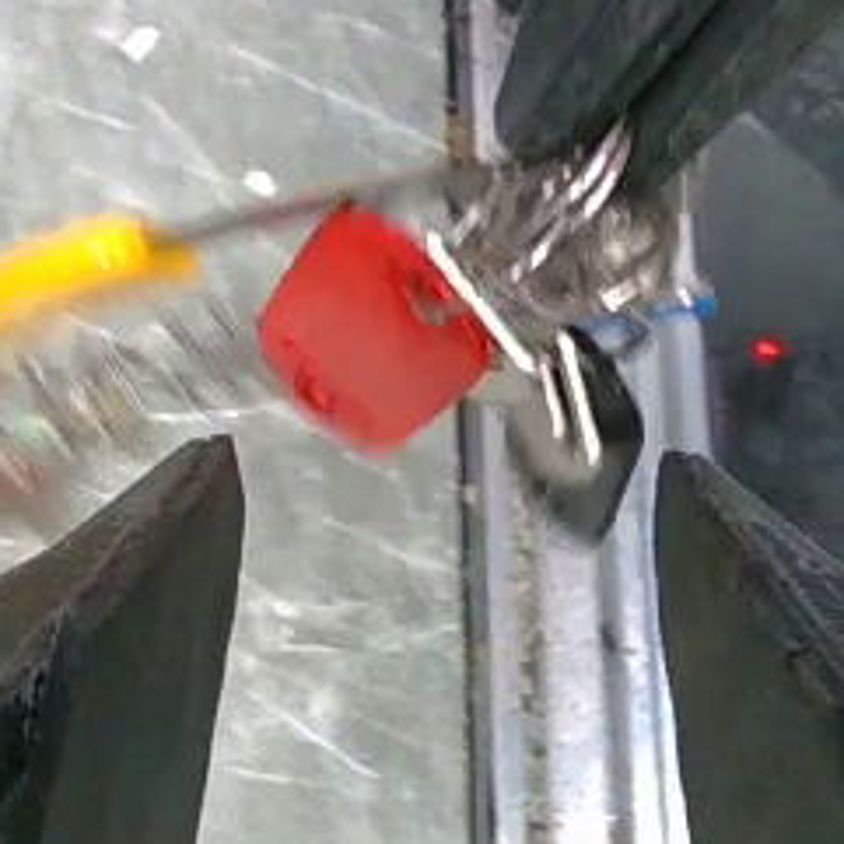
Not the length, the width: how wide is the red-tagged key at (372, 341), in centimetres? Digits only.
2.1
